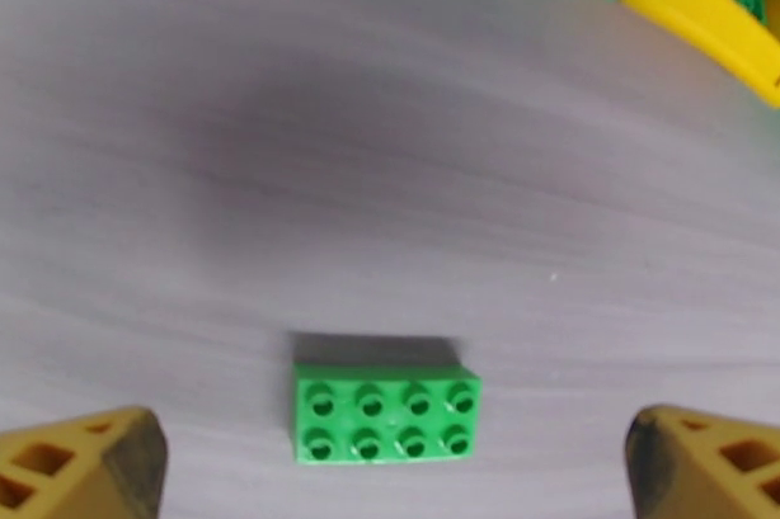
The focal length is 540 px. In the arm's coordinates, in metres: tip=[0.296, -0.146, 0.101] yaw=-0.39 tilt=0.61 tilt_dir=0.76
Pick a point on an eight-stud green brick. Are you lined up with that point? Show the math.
Eight-stud green brick: pixel (358, 415)
Where the gripper would land, going straight down: (316, 348)
Error right in the picture ≈ 0.010 m
Error up in the picture ≈ -0.020 m
Picture right, in the arm's axes = (cos(yaw), sin(yaw)) = (cos(-0.39), sin(-0.39)) = (0.925, -0.380)
Picture up, in the arm's axes = (-sin(yaw), cos(yaw)) = (0.380, 0.925)
Move = error right * picture right + error up * picture up = 0.010 * (0.925, -0.380) + (-0.020) * (0.380, 0.925) = (0.002, -0.022) m
Target = tip + move = (0.296, -0.146) + (0.002, -0.022) = (0.298, -0.168) m
Distance to move = sqrt(0.002^2 + (-0.022)^2) = 0.022 m
Lined up (within 0.02 m)? 0.022 >= 0.02, so no
